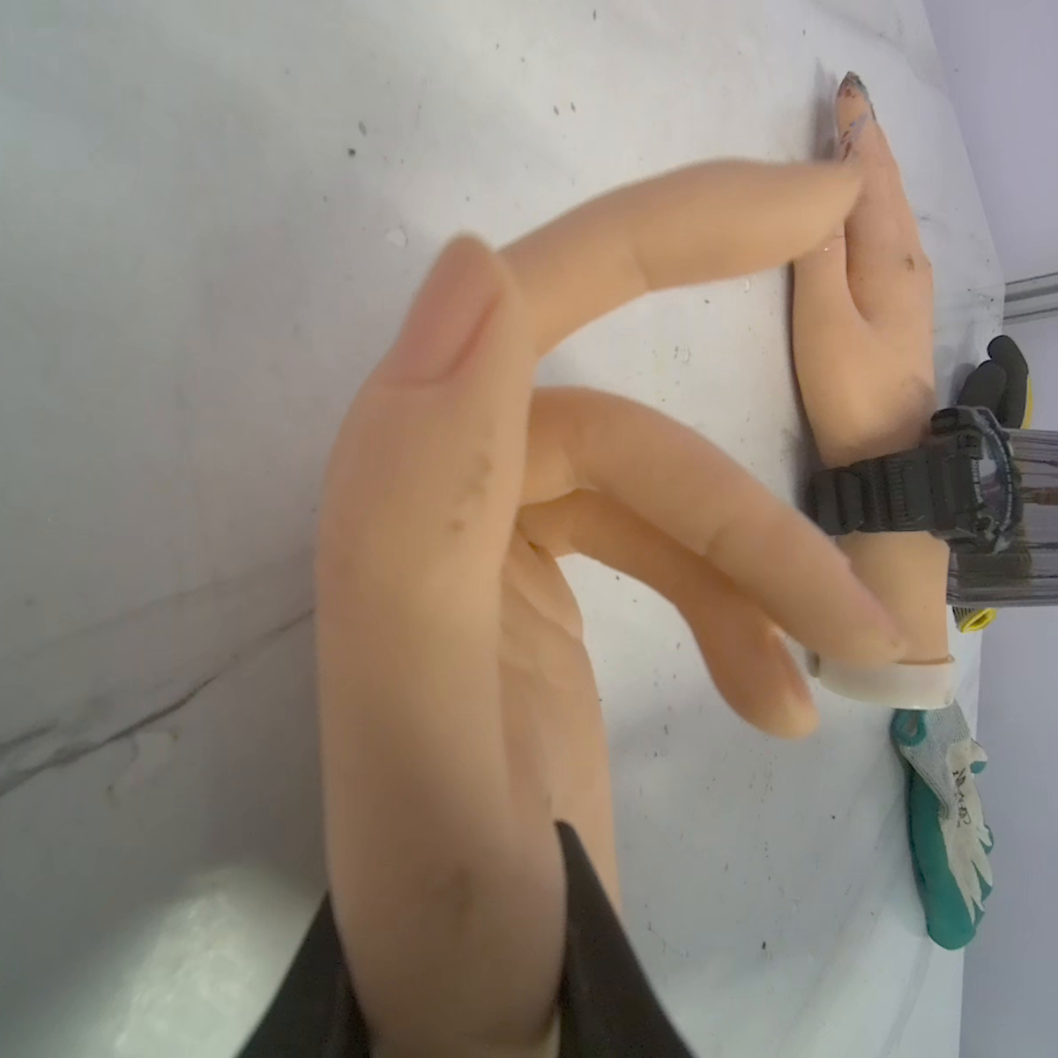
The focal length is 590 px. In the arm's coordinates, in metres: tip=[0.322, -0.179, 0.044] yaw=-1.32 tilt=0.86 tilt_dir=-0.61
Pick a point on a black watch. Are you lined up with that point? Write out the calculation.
Black watch: at (943, 487)
Spot straight below the gripper: (372, 800)
Error right in the picture ≈ 0.211 m
Error up in the picture ≈ 0.067 m
Picture right, in the arm's axes = (cos(yaw), sin(yaw)) = (cos(-1.32), sin(-1.32)) = (0.248, -0.969)
Picture up, in the arm's axes = (-sin(yaw), cos(yaw)) = (0.969, 0.248)
Move = error right · picture right + error up · picture up = 0.211 · (0.248, -0.969) + 0.067 · (0.969, 0.248) = (0.117, -0.188) m
Goal = tip + move = (0.322, -0.179) + (0.117, -0.188) = (0.439, -0.367) m
Distance to move = √(0.117² + (-0.188)²) = 0.221 m
Lined up (within 0.02 m)? 0.221 ≥ 0.02, so no
